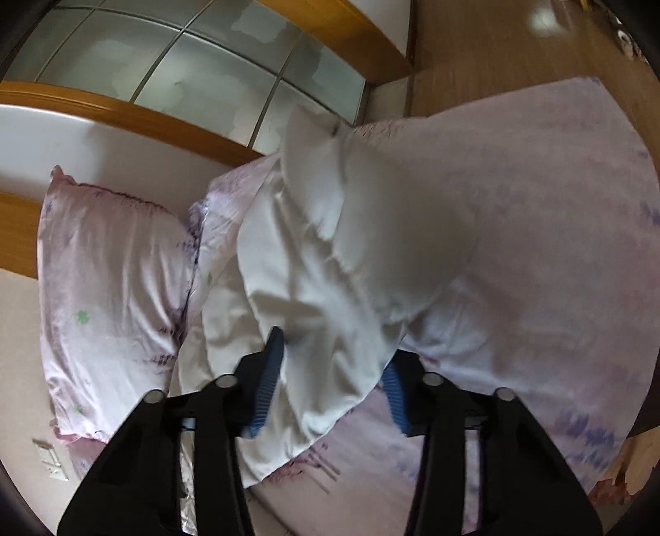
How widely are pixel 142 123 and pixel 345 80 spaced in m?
1.136

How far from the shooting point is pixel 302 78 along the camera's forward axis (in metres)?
0.940

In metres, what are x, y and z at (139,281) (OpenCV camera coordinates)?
(-0.274, 0.019, 0.293)

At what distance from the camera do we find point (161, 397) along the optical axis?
6.4 centimetres

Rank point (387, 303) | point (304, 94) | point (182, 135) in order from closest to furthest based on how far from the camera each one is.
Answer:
1. point (387, 303)
2. point (182, 135)
3. point (304, 94)

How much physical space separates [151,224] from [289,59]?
106.5cm

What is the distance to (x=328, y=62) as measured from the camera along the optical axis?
1.002 meters

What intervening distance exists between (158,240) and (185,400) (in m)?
0.336

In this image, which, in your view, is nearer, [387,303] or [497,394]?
[497,394]

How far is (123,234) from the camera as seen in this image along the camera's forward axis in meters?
0.281

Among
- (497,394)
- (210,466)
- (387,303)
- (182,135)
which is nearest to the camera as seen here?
(210,466)

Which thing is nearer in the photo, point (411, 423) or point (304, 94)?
point (411, 423)

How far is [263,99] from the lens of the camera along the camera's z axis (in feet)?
2.708

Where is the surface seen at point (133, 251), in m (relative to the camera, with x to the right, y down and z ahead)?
(-0.284, -0.025, 0.289)

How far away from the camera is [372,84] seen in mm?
1087

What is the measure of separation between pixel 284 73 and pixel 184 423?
4.082 ft

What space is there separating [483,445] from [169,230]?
42.4 cm

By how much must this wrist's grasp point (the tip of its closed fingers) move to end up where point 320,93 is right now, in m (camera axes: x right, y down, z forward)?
(-0.037, -0.881, 0.882)

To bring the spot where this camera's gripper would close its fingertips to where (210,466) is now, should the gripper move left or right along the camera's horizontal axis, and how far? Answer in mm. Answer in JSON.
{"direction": "left", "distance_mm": 29}

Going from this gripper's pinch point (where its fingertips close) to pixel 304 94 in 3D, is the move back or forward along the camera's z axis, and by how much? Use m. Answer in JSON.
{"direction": "forward", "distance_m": 0.835}

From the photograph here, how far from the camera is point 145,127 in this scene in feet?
1.122

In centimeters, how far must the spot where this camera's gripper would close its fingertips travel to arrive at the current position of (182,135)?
50.0

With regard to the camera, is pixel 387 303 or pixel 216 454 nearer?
pixel 216 454

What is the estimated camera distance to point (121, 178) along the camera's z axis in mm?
326

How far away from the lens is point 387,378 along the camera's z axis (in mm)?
96

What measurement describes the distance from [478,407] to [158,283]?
1.283 ft

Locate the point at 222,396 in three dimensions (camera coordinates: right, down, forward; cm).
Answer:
(-3.4, 4.1, 6.9)
